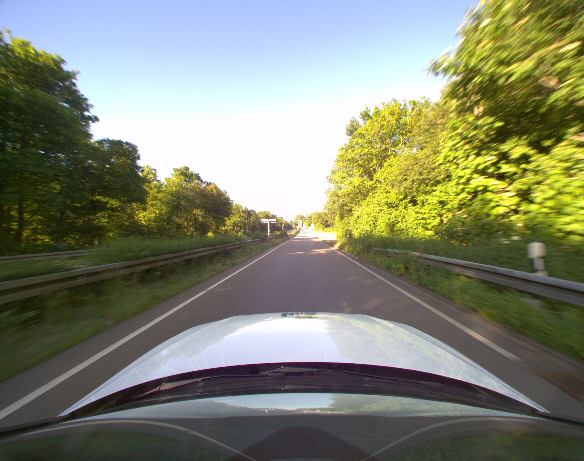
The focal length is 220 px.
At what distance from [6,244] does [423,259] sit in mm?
19378

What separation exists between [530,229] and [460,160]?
2764 mm

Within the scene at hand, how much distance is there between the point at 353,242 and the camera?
1446 centimetres

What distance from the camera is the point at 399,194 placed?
40.0 feet

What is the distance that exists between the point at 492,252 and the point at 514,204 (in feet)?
8.92

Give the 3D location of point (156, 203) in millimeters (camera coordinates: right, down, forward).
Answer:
(-18746, -3361, 29220)

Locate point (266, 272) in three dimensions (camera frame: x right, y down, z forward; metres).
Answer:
(-1.13, 1.61, 8.28)

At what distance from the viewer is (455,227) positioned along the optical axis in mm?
7997

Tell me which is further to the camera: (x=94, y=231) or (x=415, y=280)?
(x=94, y=231)

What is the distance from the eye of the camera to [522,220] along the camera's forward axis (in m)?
4.98

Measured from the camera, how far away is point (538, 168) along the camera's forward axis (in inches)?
194

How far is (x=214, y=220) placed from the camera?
35204mm

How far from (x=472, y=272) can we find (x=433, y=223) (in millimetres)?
6413

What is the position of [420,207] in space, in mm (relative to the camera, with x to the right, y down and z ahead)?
(6719, -1136, 11809)

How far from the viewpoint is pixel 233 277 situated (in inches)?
290

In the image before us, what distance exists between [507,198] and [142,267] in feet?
34.6

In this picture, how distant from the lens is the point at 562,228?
4.66m

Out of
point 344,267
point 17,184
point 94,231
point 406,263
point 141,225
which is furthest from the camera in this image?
point 141,225

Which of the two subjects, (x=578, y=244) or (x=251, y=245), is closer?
(x=578, y=244)

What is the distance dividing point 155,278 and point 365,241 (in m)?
9.60

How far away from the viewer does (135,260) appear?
5.37 meters

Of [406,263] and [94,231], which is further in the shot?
[94,231]

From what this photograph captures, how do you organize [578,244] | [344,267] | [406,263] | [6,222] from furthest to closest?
[6,222] > [344,267] > [406,263] > [578,244]
